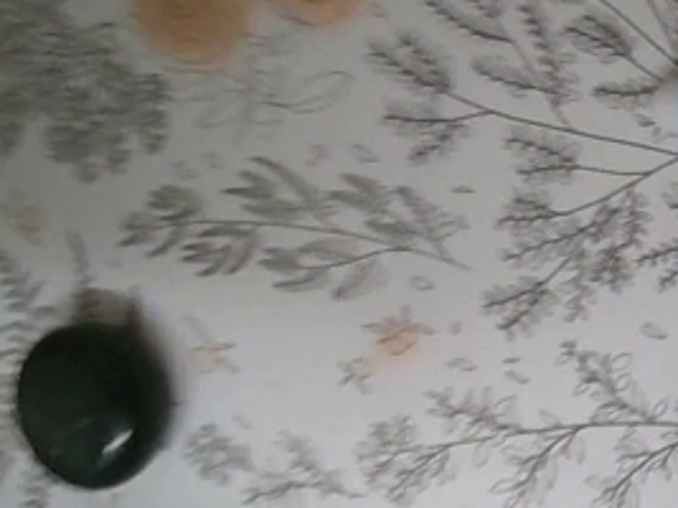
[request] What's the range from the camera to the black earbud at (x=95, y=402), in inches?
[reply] 11.6 inches
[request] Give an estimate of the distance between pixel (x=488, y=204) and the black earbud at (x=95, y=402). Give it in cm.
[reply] 12.7 centimetres
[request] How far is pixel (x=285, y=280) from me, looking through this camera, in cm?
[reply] 28.0 centimetres
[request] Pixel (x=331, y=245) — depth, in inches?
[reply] 10.6 inches
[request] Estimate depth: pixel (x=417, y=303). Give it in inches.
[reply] 10.2 inches
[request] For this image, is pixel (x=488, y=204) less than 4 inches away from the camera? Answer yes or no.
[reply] no
